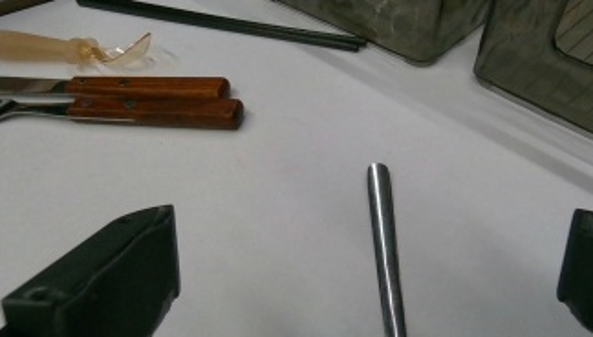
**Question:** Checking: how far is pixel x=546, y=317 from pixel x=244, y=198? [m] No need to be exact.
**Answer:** About 0.12 meters

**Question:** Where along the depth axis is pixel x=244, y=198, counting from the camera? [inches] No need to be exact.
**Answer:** About 7 inches

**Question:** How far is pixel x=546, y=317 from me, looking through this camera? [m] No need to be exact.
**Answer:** About 0.12 meters

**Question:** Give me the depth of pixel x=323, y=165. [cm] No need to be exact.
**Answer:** About 18 centimeters

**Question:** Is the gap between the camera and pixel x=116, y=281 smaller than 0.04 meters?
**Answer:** No

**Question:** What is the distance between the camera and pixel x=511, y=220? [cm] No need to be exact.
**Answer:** About 15 centimeters

